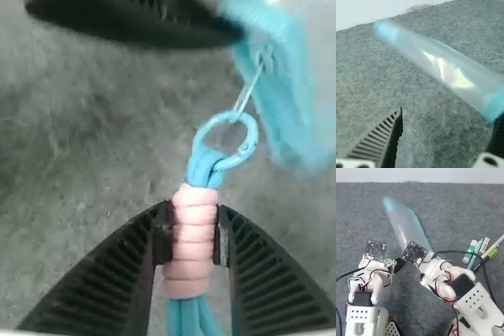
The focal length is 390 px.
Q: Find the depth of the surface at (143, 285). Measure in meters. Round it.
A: About 0.10 m.
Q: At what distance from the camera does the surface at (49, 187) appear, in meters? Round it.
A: Looks like 0.23 m.
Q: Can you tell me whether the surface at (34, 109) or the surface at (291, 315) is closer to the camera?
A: The surface at (291, 315) is closer to the camera.
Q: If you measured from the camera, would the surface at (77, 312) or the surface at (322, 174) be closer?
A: The surface at (77, 312), by the look of it.
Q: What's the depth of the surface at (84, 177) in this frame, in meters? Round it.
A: Approximately 0.23 m.
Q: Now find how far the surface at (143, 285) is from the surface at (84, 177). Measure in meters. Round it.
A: My estimate is 0.14 m.
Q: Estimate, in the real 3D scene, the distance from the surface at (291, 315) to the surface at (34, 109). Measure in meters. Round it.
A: I get 0.19 m.
